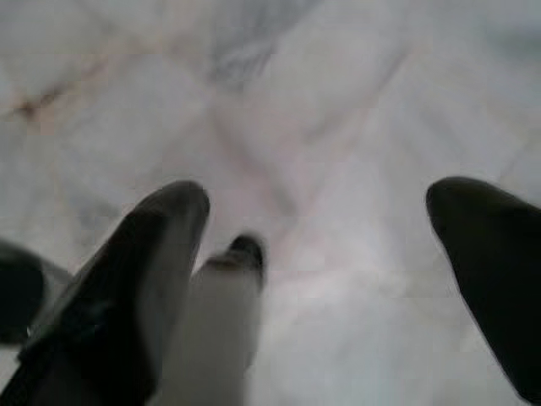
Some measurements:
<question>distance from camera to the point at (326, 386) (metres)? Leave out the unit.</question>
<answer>0.628</answer>
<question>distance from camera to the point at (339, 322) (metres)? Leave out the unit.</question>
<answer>0.622</answer>
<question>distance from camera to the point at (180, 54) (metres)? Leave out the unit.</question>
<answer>0.620</answer>
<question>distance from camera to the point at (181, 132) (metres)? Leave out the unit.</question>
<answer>0.623</answer>
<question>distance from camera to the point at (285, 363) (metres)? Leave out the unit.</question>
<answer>0.629</answer>
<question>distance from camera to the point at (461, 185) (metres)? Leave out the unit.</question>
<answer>0.091</answer>
